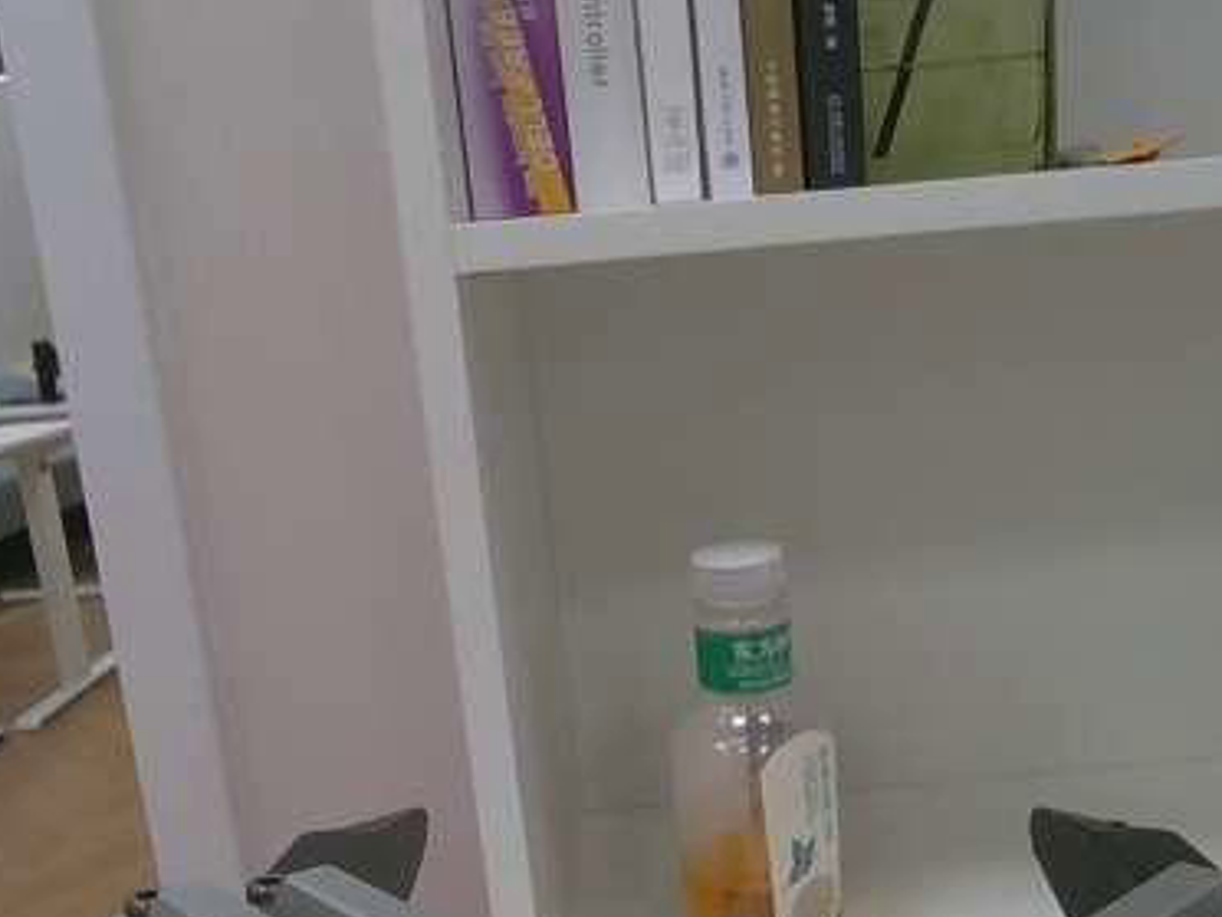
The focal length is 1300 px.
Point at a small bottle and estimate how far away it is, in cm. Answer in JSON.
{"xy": [737, 724], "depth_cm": 53.9}
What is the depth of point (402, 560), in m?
0.75
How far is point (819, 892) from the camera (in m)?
0.56
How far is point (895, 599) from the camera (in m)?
0.75
